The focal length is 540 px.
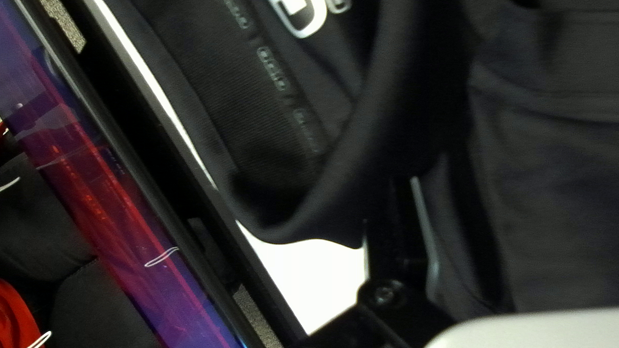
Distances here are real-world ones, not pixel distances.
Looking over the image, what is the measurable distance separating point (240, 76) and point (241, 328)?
0.141m

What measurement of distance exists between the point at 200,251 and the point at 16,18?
145 mm

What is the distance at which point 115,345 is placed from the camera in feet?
2.757

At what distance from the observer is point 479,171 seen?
9.00 inches

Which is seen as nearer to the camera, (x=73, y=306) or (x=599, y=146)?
(x=599, y=146)

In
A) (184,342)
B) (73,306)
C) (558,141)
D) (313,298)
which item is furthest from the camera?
(73,306)

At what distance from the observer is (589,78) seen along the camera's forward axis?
19.6 centimetres

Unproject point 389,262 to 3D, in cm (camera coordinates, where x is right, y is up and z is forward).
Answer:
(1.8, -2.0, 12.2)

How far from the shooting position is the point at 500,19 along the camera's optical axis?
0.658 feet

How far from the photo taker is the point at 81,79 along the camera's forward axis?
0.272m

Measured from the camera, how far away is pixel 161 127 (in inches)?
10.81

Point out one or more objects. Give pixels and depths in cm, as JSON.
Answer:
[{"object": "person", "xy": [13, 322], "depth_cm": 83.2}]

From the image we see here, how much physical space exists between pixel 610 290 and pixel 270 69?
17.6 centimetres

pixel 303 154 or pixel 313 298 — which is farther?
pixel 313 298

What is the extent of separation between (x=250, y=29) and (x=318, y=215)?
9.0cm

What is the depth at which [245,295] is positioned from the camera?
306 millimetres

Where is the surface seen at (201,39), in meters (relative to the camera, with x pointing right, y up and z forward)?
(-0.047, 0.059, 0.241)

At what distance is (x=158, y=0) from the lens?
23.6 cm
